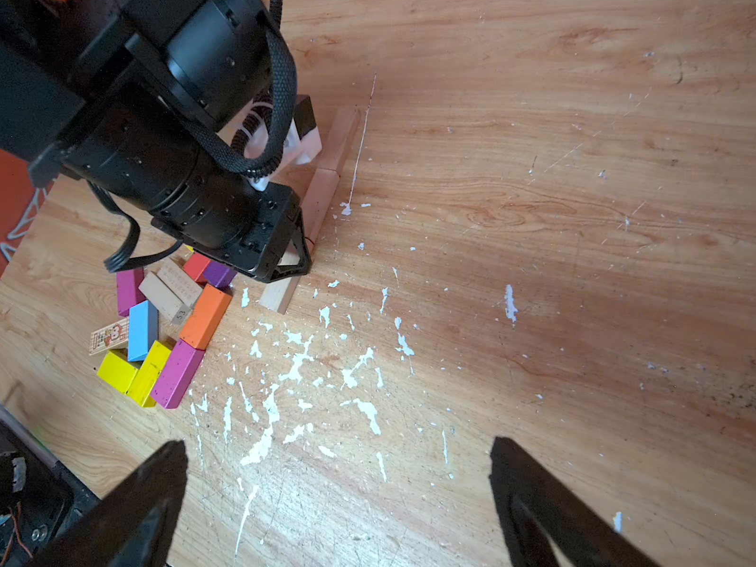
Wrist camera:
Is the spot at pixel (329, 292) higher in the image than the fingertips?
Yes.

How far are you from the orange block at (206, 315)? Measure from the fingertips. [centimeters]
It measures 28.2 centimeters.

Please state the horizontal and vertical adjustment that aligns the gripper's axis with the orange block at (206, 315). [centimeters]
Move 14.3 centimeters to the left and 9.9 centimeters down.

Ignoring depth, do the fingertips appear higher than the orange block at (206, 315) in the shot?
No.

